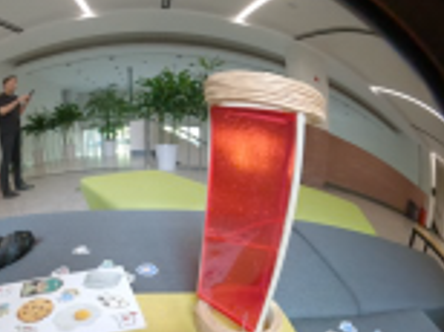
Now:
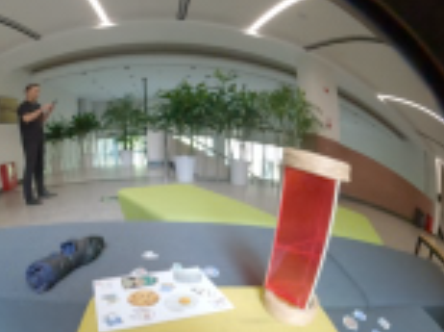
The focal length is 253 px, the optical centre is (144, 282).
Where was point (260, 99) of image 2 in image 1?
hidden
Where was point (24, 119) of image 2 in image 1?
[1, 112]
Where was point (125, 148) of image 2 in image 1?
[108, 138]
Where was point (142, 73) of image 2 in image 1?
[127, 63]
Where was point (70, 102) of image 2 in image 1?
[55, 94]
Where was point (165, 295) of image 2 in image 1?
[61, 307]
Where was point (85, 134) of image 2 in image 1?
[67, 125]
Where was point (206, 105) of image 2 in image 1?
[188, 93]
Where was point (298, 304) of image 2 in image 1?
[244, 323]
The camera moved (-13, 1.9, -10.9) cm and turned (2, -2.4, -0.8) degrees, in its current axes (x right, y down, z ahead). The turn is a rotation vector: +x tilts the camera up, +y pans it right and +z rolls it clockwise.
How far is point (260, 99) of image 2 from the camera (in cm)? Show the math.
Match in image 1: hidden, so can't triangulate
Estimated depth ≈ 281.3 cm
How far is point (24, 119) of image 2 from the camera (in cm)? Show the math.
Match in image 1: (1, 112)
Lens distortion: too large to triangulate
Estimated depth ≈ 238.2 cm
